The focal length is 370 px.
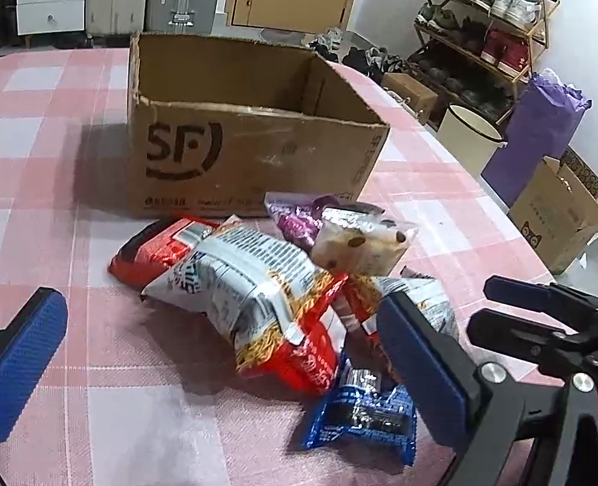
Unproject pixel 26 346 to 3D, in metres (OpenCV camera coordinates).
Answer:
(-0.067, 0.030, 0.075)

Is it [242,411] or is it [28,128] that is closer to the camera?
[242,411]

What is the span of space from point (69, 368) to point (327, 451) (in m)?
0.197

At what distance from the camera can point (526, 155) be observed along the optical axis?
5.854 ft

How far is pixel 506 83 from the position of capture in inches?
76.59

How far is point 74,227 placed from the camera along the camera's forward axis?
309mm

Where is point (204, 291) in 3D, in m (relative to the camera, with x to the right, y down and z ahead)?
(-0.056, 0.030, 0.221)

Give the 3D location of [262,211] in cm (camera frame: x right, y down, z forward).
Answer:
(-3.7, -3.2, 37.9)

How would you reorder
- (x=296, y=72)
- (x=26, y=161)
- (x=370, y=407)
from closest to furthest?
(x=370, y=407) → (x=26, y=161) → (x=296, y=72)

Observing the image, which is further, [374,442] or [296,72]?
[296,72]

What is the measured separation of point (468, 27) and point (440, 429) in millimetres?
2736

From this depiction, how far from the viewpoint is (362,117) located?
0.391 metres

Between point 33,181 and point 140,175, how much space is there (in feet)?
0.495

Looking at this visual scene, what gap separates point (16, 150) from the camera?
346 mm

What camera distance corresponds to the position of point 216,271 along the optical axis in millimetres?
218

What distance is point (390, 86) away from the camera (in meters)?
2.288

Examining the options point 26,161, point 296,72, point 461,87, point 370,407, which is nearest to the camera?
point 370,407

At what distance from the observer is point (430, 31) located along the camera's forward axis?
7.427 feet

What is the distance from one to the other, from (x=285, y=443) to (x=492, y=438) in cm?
21.5

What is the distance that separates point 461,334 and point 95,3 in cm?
252.9

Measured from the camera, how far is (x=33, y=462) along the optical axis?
0.545 ft

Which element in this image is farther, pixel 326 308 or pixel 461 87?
pixel 461 87

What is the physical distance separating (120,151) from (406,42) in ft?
10.933
